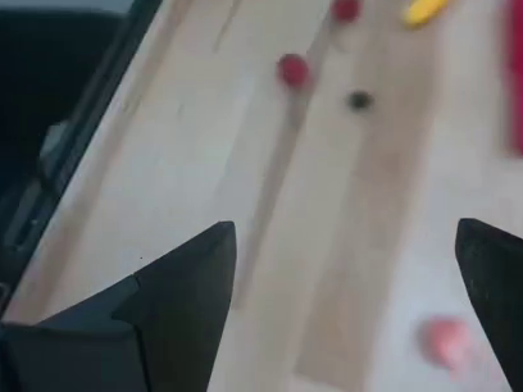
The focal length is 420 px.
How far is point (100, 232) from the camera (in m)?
0.281
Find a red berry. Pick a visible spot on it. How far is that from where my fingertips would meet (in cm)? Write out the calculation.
Where the fingertips would meet: at (348, 234), depth ≈ 10.9 cm
Red berry: at (294, 67), depth ≈ 31.0 cm
Forward = object depth - fingertip depth = 31.0 - 10.9 = 20.1 cm
Right of the fingertips ≈ -2.1 cm
Down from the fingertips ≈ -9.0 cm
Total distance = sqrt(forward^2 + right^2 + down^2) = sqrt(20.1^2 + (-2.1)^2 + (-9.0)^2) = 22.1 cm
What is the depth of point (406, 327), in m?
0.270
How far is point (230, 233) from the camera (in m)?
0.098
